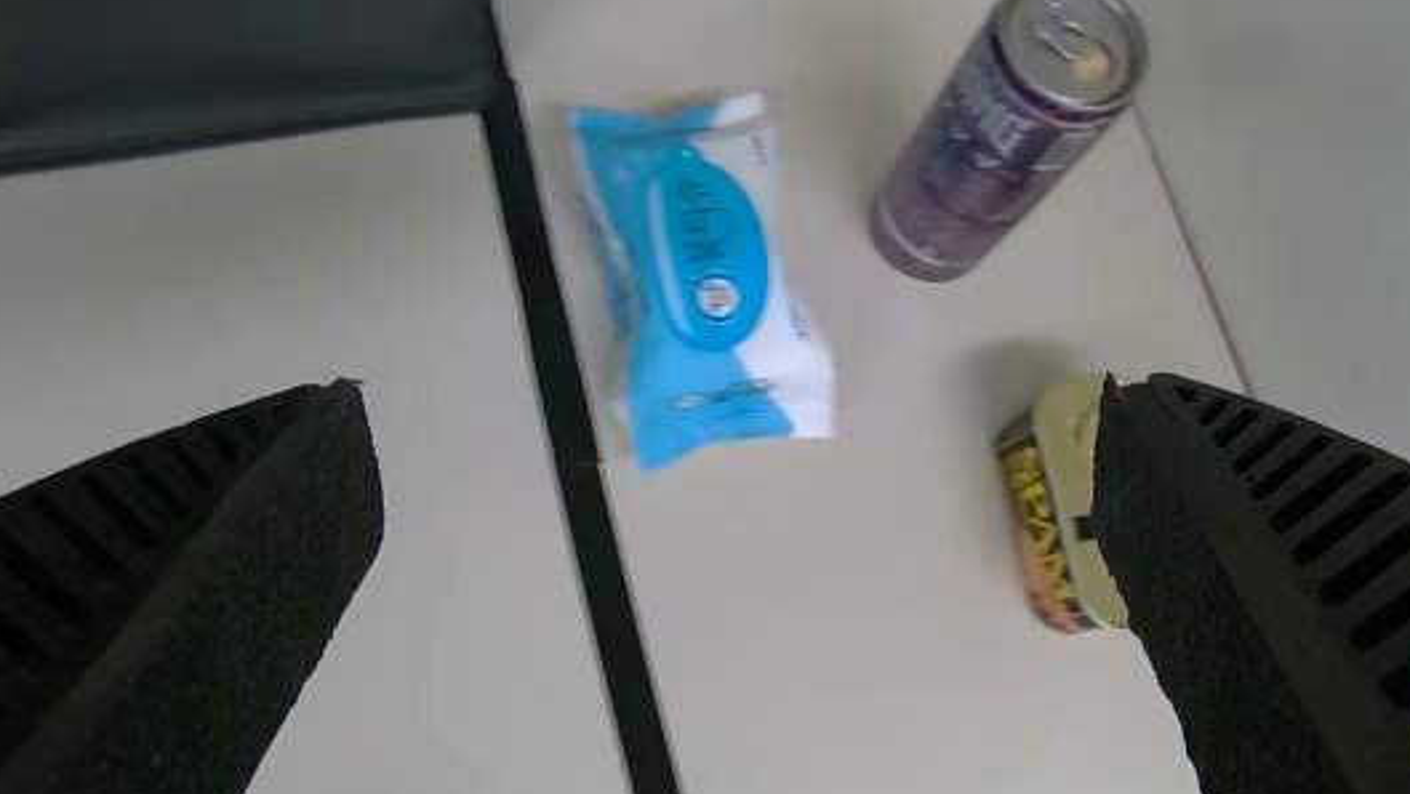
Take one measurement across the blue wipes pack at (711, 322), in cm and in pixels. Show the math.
True span: about 13.6 cm
Edge pixels: (672, 117), (733, 439)
Apparent span = sqrt((733 - 672)^2 + (439 - 117)^2) = 328 px
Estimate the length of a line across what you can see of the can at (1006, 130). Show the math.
True span: about 5.3 cm
Edge pixels: (950, 79), (1058, 178)
Apparent span = sqrt((1058 - 950)^2 + (178 - 79)^2) = 147 px
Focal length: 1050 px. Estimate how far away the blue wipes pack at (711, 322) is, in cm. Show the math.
Depth = focal length * true span / apparent span = 1050 * 13.6 / 328 = 43.5 cm
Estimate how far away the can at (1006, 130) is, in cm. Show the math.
Depth = focal length * true span / apparent span = 1050 * 5.3 / 147 = 37.9 cm
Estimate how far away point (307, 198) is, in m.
0.430
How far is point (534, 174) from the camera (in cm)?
45.8
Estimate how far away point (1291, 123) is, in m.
0.463
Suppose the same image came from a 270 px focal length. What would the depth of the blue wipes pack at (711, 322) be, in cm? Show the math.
Depth = focal length * true span / apparent span = 270 * 13.6 / 328 = 11.2 cm
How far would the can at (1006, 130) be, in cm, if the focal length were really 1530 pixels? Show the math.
Depth = focal length * true span / apparent span = 1530 * 5.3 / 147 = 55.2 cm
